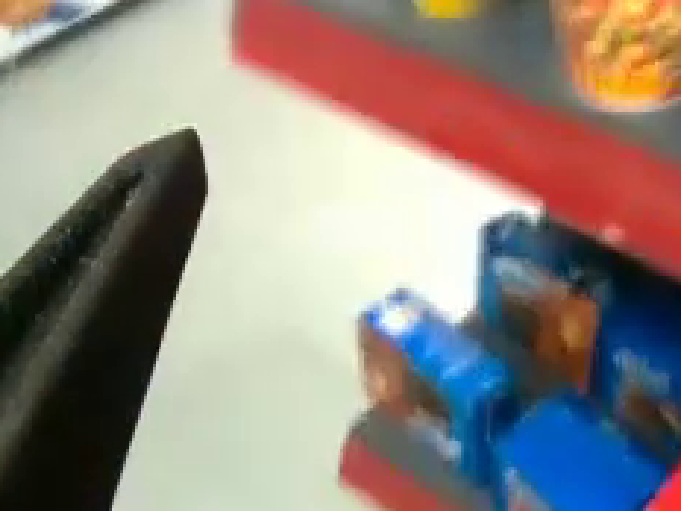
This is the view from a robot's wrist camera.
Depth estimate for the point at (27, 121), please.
Roughly 93.0 inches from the viewpoint.
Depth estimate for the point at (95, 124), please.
Roughly 91.8 inches from the viewpoint.
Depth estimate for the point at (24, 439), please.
Roughly 3.4 inches from the viewpoint.
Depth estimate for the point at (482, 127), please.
Roughly 17.3 inches from the viewpoint.
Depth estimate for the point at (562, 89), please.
Roughly 16.7 inches from the viewpoint.
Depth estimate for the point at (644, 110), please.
Roughly 15.8 inches from the viewpoint.
